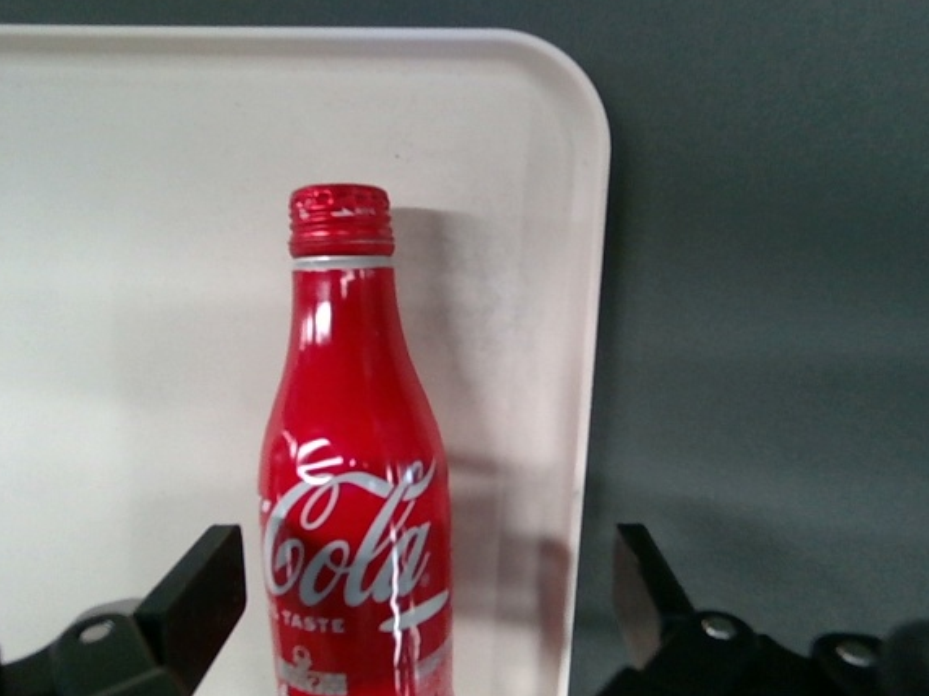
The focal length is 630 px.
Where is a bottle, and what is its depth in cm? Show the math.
Pixel: (353, 516)
Edge pixels: (263, 450), (442, 445)
Apparent size = √((442 − 263)² + (450 − 445)²) = 179 px
Real size ≈ 4.6 cm
Distance from the camera = focal length × real size ÷ apparent size = 630 × 4.6 ÷ 179 = 16.2 cm
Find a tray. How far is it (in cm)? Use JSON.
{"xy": [119, 165], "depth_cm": 21.5}
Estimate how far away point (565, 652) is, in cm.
19.9
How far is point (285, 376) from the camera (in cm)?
16.5
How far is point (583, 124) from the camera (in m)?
0.191
